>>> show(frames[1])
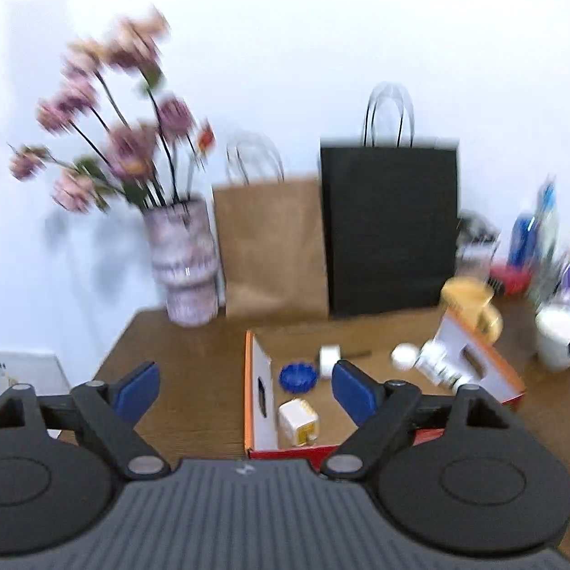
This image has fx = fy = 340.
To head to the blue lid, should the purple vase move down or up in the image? Down
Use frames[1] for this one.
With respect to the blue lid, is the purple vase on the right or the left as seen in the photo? Left
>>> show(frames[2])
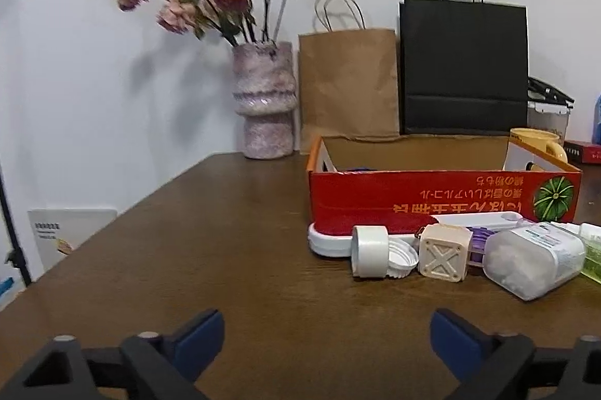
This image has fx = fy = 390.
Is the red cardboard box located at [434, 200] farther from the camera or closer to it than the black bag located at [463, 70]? Closer
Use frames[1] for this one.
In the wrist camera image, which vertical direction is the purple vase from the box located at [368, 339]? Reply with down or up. Up
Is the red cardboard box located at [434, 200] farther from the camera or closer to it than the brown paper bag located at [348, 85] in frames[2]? Closer
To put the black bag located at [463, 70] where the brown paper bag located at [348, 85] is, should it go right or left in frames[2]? Left
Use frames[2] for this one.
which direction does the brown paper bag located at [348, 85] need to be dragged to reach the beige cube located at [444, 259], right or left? Right
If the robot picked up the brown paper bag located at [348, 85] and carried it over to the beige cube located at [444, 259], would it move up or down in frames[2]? Down
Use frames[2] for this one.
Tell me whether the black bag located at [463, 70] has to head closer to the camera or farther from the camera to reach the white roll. Closer
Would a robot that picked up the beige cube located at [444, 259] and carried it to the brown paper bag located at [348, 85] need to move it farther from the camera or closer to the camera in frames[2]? Farther
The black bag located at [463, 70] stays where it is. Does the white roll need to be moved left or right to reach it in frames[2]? Right
